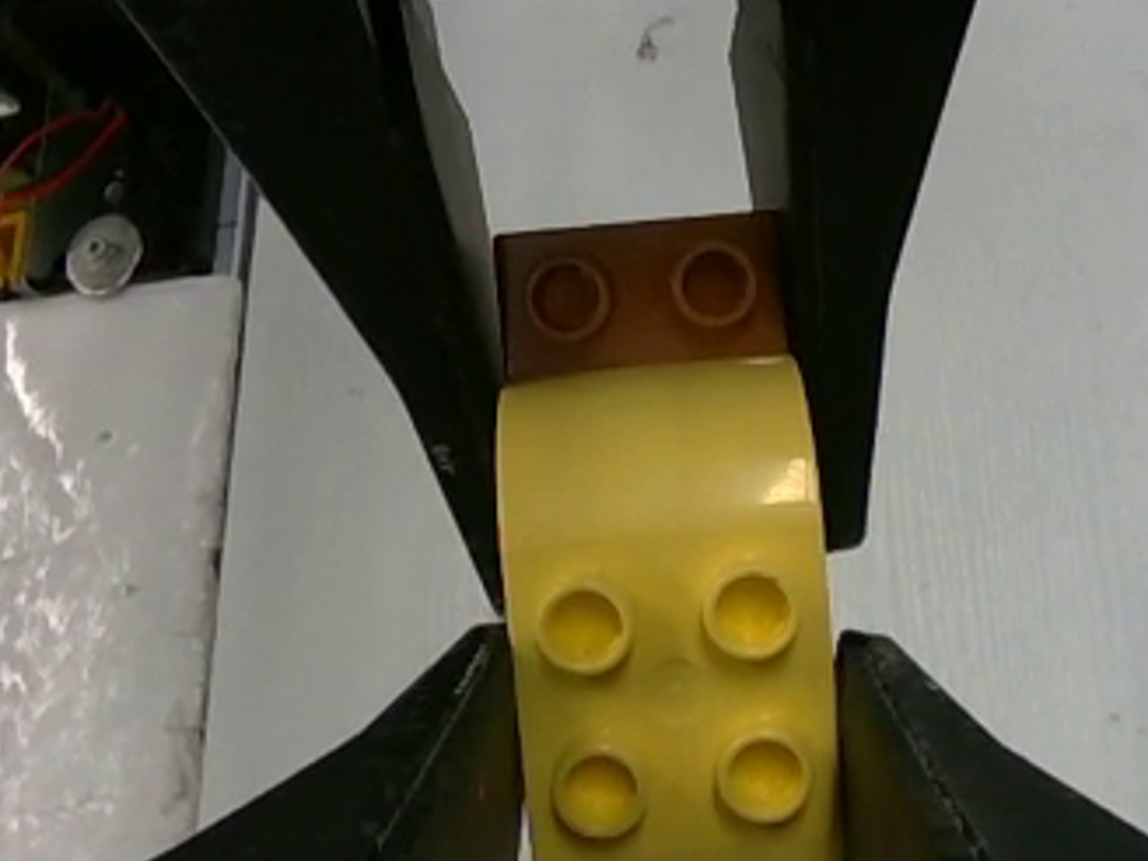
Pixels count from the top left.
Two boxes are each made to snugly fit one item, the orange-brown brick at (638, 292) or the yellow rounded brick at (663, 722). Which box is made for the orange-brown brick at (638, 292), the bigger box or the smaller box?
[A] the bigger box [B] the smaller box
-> [B] the smaller box
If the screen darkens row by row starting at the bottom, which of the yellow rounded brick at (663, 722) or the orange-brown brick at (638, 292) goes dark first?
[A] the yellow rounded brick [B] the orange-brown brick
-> [A] the yellow rounded brick
